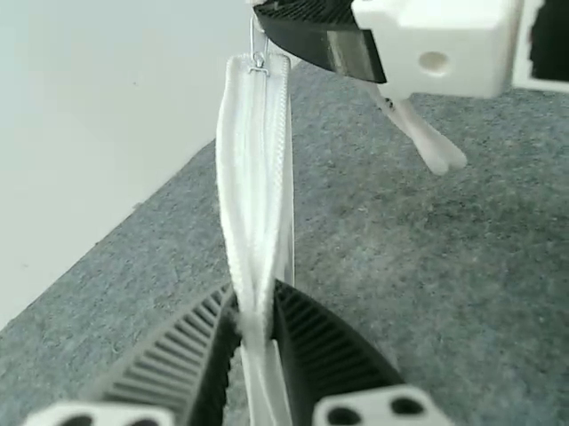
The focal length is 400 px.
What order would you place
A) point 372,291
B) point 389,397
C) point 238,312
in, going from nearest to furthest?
point 389,397, point 238,312, point 372,291

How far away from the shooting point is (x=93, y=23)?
1.308ft

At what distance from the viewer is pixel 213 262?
1.172 feet

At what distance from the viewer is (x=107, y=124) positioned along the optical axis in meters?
0.432

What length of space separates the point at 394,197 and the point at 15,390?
367mm

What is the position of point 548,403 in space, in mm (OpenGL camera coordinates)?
(136, -96, -205)

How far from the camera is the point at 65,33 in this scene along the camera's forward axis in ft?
1.262

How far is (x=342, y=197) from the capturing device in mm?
347

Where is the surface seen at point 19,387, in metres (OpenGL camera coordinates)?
(-0.232, -0.150, -0.351)

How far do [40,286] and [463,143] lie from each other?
0.440m

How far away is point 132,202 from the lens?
474 millimetres

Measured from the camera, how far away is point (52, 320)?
0.389 metres

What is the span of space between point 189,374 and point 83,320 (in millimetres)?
340

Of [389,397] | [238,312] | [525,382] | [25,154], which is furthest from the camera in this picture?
[25,154]

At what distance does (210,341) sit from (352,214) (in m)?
0.251

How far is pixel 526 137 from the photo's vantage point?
312 millimetres

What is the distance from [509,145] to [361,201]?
121 millimetres

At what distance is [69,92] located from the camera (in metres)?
0.400

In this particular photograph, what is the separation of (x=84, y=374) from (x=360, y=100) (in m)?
0.365

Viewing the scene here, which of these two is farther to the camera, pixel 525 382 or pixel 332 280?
pixel 332 280

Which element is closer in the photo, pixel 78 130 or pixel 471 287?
pixel 471 287

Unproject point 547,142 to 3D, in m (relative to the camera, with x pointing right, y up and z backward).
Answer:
(0.198, 0.056, -0.302)
